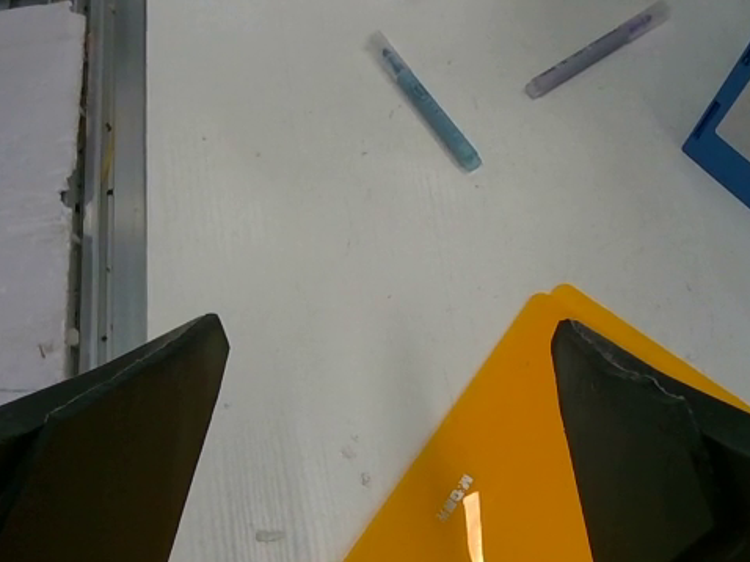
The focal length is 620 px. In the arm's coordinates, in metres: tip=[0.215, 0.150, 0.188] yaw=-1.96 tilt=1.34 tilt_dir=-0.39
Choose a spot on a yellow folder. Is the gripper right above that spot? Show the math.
Yellow folder: pixel (473, 547)
Where the gripper would land: (396, 451)
Gap right in the picture ≈ 0.037 m
Gap up in the picture ≈ -0.043 m
Picture right, in the arm's axes = (cos(yaw), sin(yaw)) = (cos(-1.96), sin(-1.96)) = (-0.379, -0.925)
Picture up, in the arm's axes = (-sin(yaw), cos(yaw)) = (0.925, -0.379)
Move = gap right × picture right + gap up × picture up = 0.037 × (-0.379, -0.925) + (-0.043) × (0.925, -0.379) = (-0.054, -0.018) m
Target = tip + move = (0.215, 0.150) + (-0.054, -0.018) = (0.161, 0.132) m
Distance to move = √((-0.054)² + (-0.018)²) = 0.057 m
Lined up (within 0.02 m)? 0.057 ≥ 0.02, so no
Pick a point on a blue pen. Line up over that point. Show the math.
Blue pen: pixel (466, 156)
Where the gripper would land: (396, 451)
Gap right in the picture ≈ 0.040 m
Gap up in the picture ≈ 0.172 m
Picture right, in the arm's axes = (cos(yaw), sin(yaw)) = (cos(-1.96), sin(-1.96)) = (-0.379, -0.925)
Picture up, in the arm's axes = (-sin(yaw), cos(yaw)) = (0.925, -0.379)
Move = gap right × picture right + gap up × picture up = 0.040 × (-0.379, -0.925) + 0.172 × (0.925, -0.379) = (0.144, -0.102) m
Target = tip + move = (0.215, 0.150) + (0.144, -0.102) = (0.359, 0.048) m
Distance to move = √(0.144² + (-0.102)²) = 0.176 m
Lined up to begin with (within 0.02 m)? 0.176 ≥ 0.02, so no
